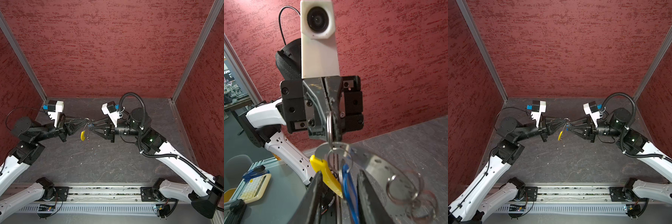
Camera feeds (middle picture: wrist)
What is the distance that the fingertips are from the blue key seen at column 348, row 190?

2.1 centimetres.

